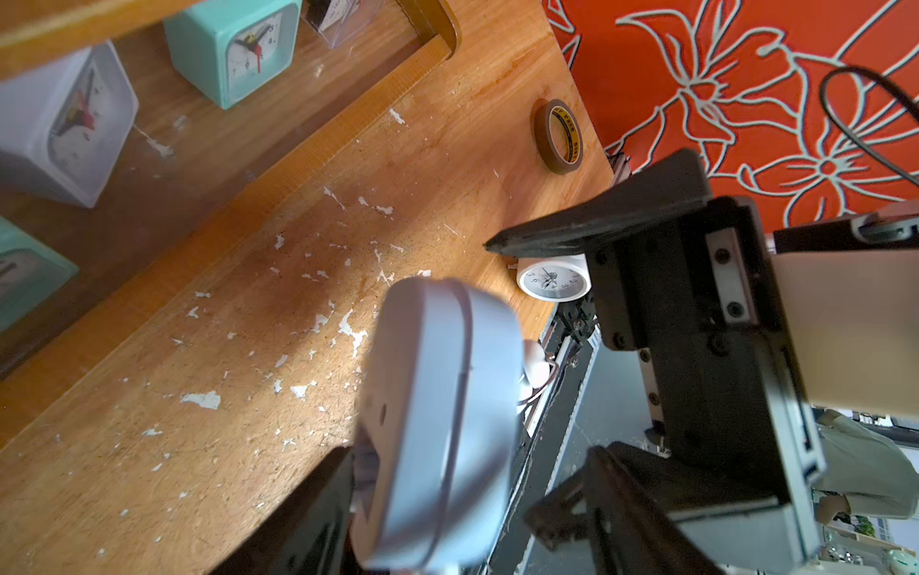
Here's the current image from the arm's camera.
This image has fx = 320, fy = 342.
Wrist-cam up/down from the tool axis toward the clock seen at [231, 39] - Up
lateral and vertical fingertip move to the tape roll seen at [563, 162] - 5.6 inches to the right, then 0.7 inches up
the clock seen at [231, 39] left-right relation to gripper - Left
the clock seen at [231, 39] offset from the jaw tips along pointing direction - 5.0 inches
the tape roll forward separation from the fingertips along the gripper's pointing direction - 16.5 inches
